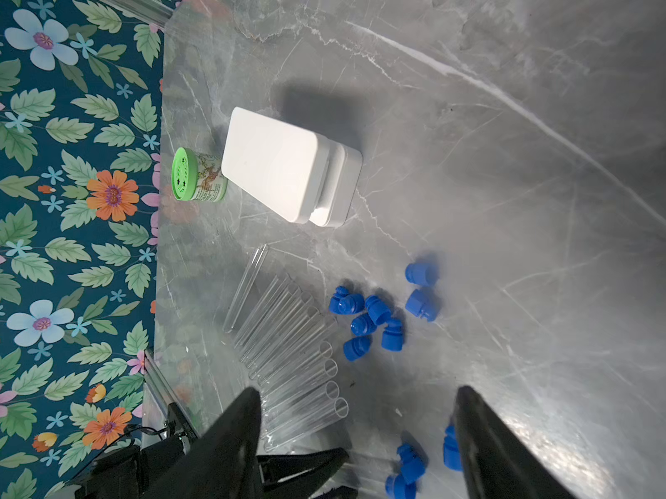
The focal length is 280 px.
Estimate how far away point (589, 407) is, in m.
0.141
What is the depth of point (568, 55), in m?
0.148
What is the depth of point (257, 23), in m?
0.356
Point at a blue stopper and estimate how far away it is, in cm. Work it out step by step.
Position in the image: (421, 272)
Endpoints: (405, 270), (438, 276)
Apparent size = sqrt((438 - 405)**2 + (276 - 270)**2) = 34 px
Actual size ~ 2.3 cm
Depth = focal length * actual size / apparent size = 280 * 2.3 / 34 = 18.9 cm
